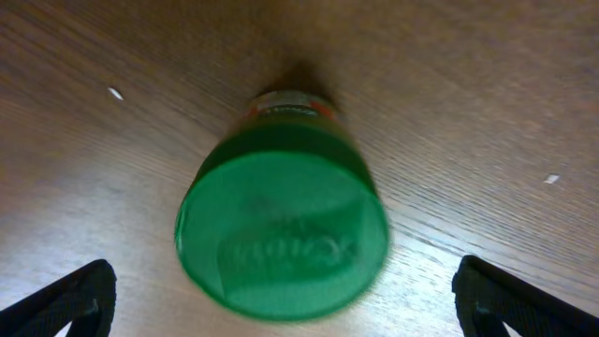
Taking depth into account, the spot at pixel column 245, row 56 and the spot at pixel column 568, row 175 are 0.191 m apart.
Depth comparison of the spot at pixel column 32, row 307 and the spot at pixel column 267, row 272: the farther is the spot at pixel column 267, row 272.
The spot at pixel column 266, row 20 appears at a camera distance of 0.139 m.
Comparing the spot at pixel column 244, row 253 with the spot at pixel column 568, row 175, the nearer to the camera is the spot at pixel column 244, row 253.
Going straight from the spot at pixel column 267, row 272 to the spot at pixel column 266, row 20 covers 0.111 m.
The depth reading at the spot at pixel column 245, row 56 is 0.146 m.
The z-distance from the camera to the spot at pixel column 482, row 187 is 0.176 m.
